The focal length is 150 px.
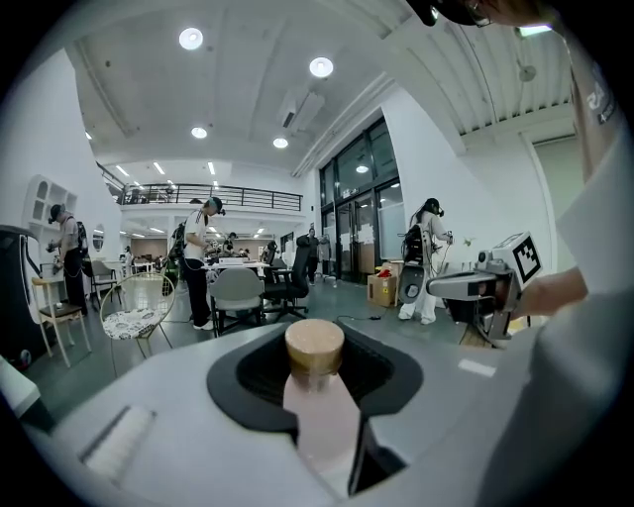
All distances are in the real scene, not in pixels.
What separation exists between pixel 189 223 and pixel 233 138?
5.188 meters

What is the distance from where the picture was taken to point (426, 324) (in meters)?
1.493

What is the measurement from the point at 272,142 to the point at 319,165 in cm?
202.3

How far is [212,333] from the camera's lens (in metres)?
1.348

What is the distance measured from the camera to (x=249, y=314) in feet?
5.950

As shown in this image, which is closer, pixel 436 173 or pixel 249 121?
pixel 436 173

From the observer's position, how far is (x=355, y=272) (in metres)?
4.345

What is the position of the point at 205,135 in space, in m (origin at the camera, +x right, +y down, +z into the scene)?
(-3.404, -3.654, 3.309)

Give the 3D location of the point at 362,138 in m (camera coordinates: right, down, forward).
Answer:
(1.470, -3.576, 3.900)

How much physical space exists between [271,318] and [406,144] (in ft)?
12.964

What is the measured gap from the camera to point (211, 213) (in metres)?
1.458

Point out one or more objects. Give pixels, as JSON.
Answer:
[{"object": "tan cap", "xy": [313, 345]}, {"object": "pale pink bottle", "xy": [322, 421]}]

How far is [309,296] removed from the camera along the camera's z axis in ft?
9.936

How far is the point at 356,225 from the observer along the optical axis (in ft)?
14.152

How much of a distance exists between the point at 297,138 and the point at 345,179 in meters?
2.431

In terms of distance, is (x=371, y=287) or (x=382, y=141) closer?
(x=371, y=287)

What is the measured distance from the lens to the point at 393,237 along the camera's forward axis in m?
3.281

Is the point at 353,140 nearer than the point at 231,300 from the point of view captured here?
No
